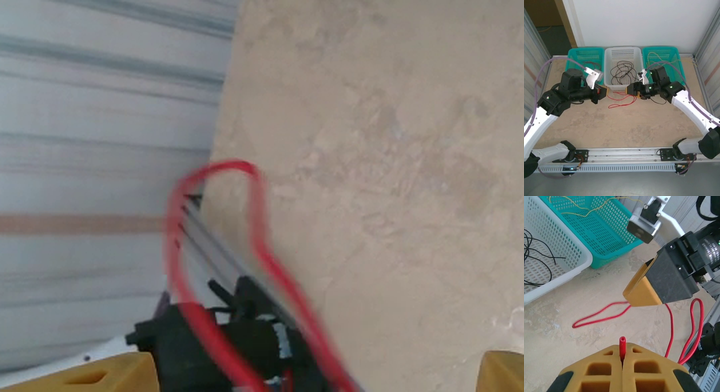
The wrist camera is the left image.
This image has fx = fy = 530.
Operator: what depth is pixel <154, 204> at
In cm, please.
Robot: 79.3cm
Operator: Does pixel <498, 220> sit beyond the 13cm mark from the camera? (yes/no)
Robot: Yes
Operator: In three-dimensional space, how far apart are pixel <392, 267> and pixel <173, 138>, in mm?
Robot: 439mm
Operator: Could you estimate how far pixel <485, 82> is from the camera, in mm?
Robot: 346mm
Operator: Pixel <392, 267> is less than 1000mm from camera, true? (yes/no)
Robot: Yes
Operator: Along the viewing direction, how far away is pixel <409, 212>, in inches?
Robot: 16.0in
